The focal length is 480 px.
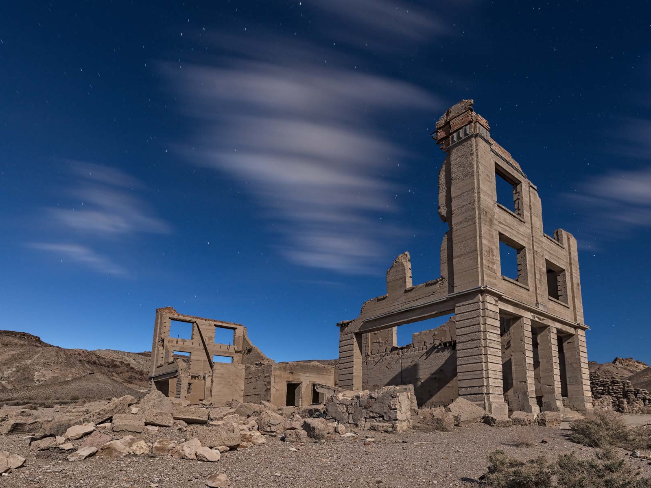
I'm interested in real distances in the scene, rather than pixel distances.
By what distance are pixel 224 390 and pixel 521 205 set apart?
2065 centimetres

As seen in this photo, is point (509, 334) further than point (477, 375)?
Yes

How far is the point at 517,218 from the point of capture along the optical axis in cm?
2122

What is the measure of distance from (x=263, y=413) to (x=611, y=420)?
27.7ft

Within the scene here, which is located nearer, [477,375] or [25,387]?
[477,375]

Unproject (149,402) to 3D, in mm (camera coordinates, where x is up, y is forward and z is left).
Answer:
(-4189, 12688, 4637)

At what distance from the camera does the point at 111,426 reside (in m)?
10.3

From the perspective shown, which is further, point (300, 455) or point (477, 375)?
point (477, 375)

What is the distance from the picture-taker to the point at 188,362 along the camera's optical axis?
3752cm

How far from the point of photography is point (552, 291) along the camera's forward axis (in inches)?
985

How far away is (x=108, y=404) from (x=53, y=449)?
3092mm

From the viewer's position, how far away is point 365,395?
1193cm

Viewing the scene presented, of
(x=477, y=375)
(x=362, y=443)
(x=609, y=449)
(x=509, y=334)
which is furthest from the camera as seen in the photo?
(x=509, y=334)

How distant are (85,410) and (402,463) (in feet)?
41.6

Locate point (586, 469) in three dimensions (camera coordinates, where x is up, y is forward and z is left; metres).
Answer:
(-2.95, 6.29, -3.41)

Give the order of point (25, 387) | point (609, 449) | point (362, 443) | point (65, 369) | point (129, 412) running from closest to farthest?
1. point (609, 449)
2. point (362, 443)
3. point (129, 412)
4. point (25, 387)
5. point (65, 369)

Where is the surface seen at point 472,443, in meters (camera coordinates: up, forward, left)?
(-4.06, 9.76, -3.00)

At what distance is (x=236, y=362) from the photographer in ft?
128

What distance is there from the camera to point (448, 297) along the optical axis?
731 inches

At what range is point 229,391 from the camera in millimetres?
30573

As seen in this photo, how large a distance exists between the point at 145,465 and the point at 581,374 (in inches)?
853

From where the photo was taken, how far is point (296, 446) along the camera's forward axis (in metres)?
9.10

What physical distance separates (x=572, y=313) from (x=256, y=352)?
2357 centimetres
